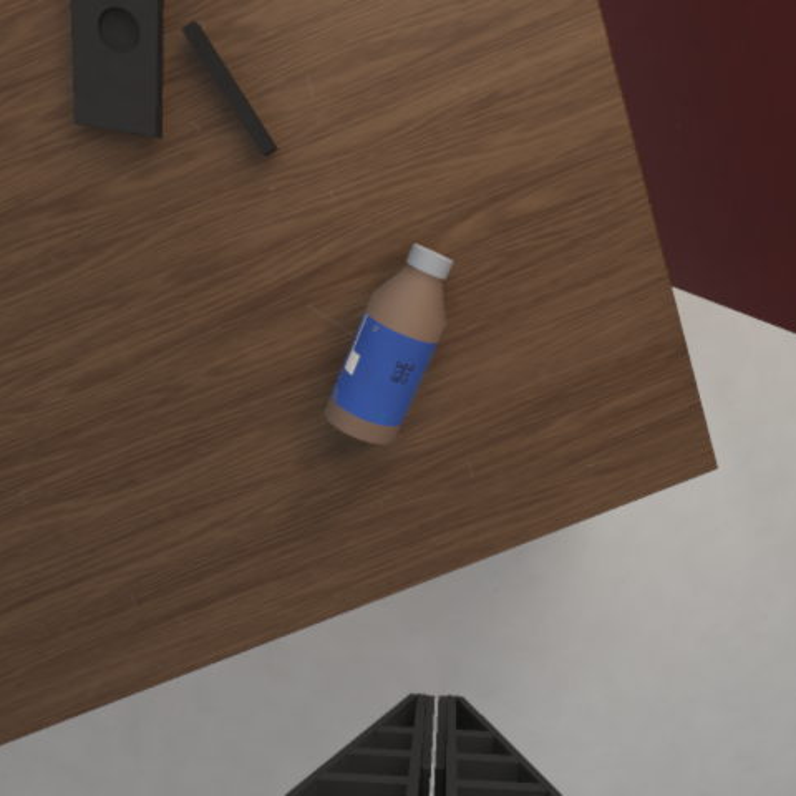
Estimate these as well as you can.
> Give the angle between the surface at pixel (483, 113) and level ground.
around 0 deg
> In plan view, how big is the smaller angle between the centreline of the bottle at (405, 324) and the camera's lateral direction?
around 67 deg
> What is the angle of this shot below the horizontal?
around 71 deg
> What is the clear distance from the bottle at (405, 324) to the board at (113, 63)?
around 0.171 m
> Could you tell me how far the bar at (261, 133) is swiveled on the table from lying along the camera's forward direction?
around 29 deg
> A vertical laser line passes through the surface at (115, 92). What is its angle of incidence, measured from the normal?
around 0 deg
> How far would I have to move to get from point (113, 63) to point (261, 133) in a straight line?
around 0.096 m
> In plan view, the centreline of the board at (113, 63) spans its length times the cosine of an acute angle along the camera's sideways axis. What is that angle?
around 83 deg
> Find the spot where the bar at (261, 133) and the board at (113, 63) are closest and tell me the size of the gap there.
around 0.015 m
